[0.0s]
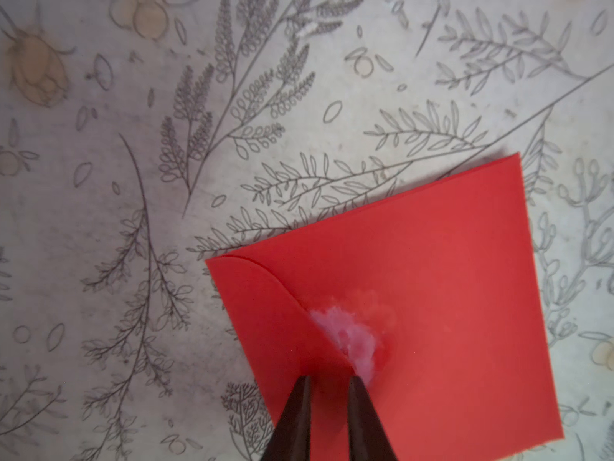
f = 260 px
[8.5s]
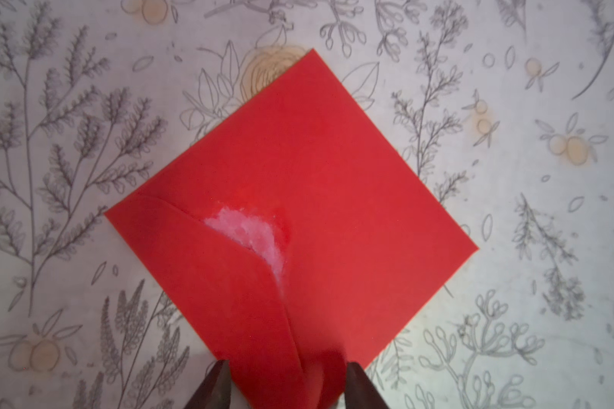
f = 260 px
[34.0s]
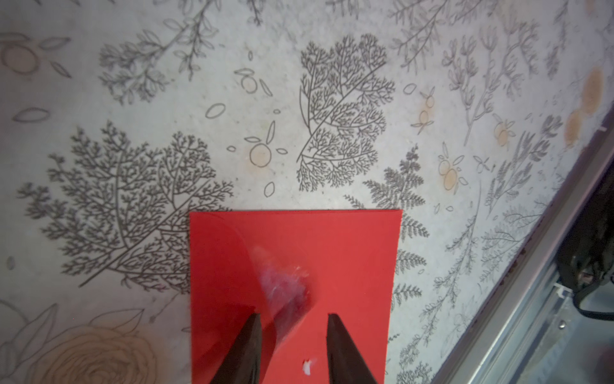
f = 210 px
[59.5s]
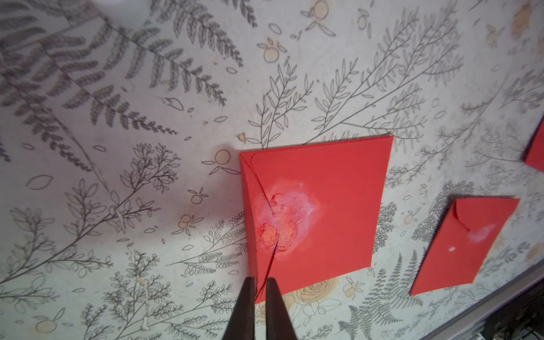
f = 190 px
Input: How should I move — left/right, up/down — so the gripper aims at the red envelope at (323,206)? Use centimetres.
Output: Right: 4.1 centimeters and up: 1.1 centimeters.
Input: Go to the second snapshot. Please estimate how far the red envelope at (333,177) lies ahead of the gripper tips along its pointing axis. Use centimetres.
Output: Approximately 3.6 centimeters.
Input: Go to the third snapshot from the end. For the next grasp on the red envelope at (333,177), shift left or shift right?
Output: Right.
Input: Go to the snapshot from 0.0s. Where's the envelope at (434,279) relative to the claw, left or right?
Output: Right.
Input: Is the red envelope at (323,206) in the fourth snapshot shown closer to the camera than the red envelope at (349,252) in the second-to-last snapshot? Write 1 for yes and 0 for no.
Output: 0
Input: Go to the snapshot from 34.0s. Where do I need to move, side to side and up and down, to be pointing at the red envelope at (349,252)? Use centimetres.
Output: Right: 2.6 centimeters and up: 1.6 centimeters.
